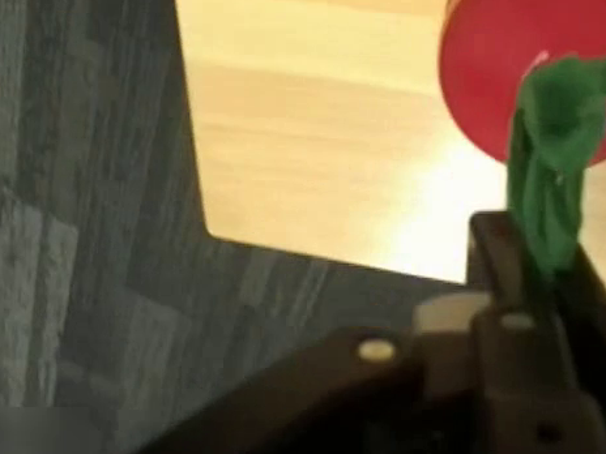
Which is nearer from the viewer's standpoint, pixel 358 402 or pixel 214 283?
pixel 358 402

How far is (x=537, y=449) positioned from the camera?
0.091 meters

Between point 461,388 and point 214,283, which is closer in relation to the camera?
point 461,388

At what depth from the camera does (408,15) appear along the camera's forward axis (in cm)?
46.2

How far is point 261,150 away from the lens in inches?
21.49

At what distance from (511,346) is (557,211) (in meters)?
0.034

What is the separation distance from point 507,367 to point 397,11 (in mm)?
374

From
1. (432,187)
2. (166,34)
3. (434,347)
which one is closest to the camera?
(434,347)

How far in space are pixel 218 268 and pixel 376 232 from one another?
1.144m

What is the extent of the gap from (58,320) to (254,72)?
4.984 feet

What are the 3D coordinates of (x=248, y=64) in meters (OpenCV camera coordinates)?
(-0.028, -0.086, 0.515)

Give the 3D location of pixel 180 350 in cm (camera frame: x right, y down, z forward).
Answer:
(-22.9, 23.5, 183.2)

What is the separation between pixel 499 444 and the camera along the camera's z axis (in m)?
0.093

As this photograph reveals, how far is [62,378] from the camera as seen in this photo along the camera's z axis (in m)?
2.038

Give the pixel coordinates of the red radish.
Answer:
(528,25)

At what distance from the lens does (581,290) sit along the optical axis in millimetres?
133

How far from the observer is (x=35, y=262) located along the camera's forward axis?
187.1 cm

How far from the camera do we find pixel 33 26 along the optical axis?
5.064 feet
